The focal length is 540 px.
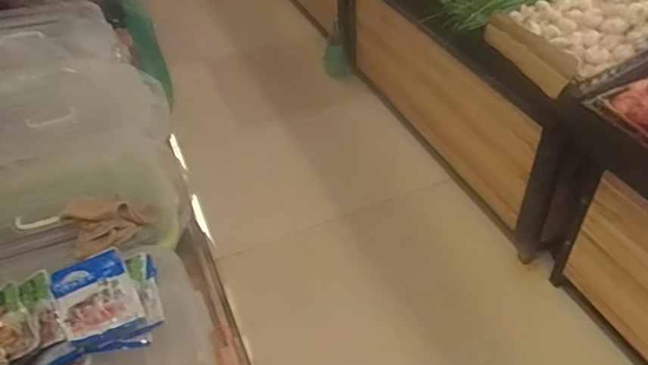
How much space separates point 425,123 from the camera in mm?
2686

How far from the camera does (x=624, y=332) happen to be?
1.755m

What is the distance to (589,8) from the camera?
5.288 feet

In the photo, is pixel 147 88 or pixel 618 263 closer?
pixel 147 88

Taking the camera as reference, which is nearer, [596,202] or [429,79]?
[596,202]

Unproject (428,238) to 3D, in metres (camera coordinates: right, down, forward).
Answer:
(0.477, 0.255, 2.470)

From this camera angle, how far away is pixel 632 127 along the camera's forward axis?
4.548ft

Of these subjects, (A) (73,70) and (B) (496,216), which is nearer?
(A) (73,70)

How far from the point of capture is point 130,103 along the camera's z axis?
4.596 feet

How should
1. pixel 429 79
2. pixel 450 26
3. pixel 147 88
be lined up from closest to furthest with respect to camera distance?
pixel 147 88 → pixel 450 26 → pixel 429 79

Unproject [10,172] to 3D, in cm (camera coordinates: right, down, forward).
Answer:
(-68.8, -2.2, 118.1)

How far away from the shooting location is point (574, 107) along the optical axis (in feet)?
5.051

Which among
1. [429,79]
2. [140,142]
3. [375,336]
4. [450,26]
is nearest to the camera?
[140,142]

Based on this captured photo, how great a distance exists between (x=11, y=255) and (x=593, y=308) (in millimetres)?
1757

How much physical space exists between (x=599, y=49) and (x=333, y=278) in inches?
68.96

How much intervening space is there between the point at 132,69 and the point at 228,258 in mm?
1133

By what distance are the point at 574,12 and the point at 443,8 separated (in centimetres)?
40.9

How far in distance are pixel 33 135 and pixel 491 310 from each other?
6.157ft

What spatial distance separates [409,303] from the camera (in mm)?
2663

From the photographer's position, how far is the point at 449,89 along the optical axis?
2.323m

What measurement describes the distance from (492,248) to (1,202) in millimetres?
1882

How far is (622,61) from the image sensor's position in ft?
4.958

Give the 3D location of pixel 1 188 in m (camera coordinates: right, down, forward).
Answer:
(-0.659, 0.013, 1.103)
